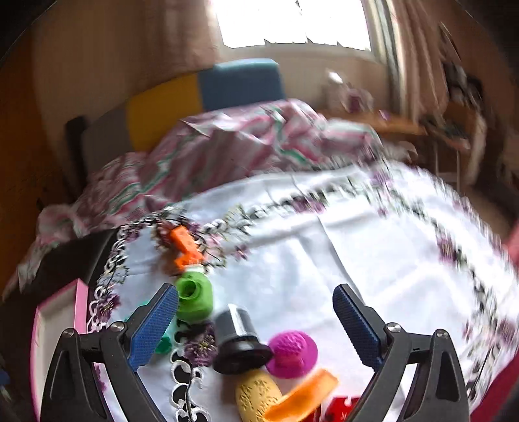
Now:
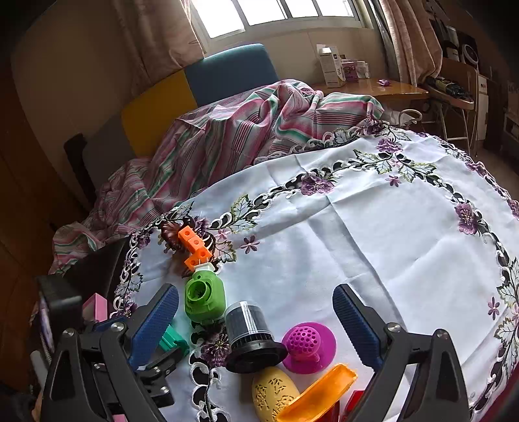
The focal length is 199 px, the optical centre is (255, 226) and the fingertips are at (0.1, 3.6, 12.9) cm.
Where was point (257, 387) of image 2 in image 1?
[241, 388]
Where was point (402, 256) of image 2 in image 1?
[384, 278]
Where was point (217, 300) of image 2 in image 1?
[206, 301]
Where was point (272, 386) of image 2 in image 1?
[257, 387]
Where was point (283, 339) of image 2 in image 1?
[269, 343]
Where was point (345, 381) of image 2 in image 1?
[328, 385]
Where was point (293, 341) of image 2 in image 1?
[280, 344]
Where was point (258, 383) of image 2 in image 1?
[243, 384]
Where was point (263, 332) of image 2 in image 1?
[251, 335]
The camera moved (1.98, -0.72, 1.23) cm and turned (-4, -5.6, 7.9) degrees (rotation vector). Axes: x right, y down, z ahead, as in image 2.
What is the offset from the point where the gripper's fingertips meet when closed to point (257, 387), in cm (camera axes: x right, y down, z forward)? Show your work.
Same point in image 1: (241, 388)
Lens distortion: too large to triangulate
Depth: about 13.9 cm
Right of the camera: about 0.2 cm
Down from the camera: about 14.8 cm
From the fingertips = (right, down, depth) - fingertips = (0.2, 14.8, 13.9) - (0.1, 3.6, 12.9) = (0.1, 11.2, 1.0) cm
Between the fingers? no
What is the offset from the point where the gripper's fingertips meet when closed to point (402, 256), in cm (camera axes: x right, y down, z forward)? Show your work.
Same point in image 1: (384, 278)
Lens distortion: too large to triangulate
Depth: about 19.6 cm
Right of the camera: about 18.3 cm
Down from the camera: about 3.7 cm
From the fingertips = (right, down, depth) - fingertips = (18.3, 3.7, 19.6) - (0.1, 3.6, 12.9) = (18.2, 0.1, 6.7) cm
Between the fingers? no
